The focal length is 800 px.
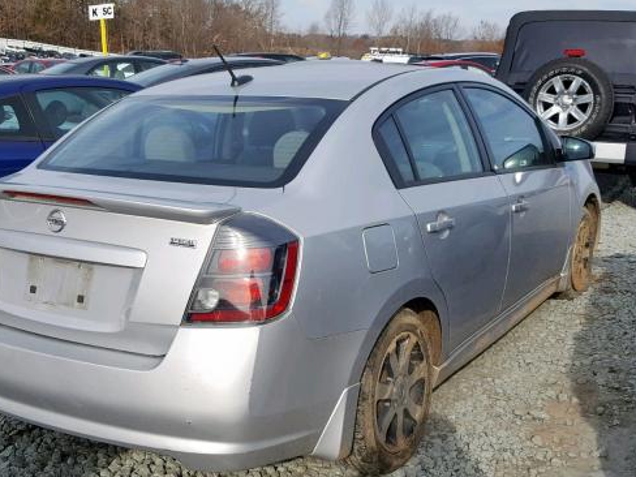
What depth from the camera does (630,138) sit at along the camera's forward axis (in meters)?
8.33

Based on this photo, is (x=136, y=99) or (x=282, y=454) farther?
(x=136, y=99)

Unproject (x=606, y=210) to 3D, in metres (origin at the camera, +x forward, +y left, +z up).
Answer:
(9.17, -3.25, 0.31)

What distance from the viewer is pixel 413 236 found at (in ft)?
10.2

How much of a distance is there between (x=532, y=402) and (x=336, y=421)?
1600 mm

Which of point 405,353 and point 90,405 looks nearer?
point 90,405

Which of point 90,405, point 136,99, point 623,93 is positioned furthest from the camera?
point 623,93

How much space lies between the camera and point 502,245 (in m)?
3.87

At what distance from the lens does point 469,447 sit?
11.4ft

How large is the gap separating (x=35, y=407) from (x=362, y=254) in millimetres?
1239

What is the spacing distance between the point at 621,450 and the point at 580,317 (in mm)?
1870

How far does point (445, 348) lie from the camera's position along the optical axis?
11.5 ft

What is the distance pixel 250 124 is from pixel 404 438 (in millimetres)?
1418

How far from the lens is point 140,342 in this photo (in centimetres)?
250

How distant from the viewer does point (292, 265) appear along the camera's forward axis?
2531mm

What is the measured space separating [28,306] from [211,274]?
72 centimetres

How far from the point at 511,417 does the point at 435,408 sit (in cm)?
35

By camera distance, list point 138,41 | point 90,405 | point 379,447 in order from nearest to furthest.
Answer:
point 90,405
point 379,447
point 138,41

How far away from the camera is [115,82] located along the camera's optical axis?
6646 mm

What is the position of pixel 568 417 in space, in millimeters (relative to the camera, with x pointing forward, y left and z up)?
(3833, -1195, -855)

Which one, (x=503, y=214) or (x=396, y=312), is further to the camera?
(x=503, y=214)

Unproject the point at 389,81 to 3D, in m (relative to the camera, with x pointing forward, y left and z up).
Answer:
(3.53, -0.31, 0.68)

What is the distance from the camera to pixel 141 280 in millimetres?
2498
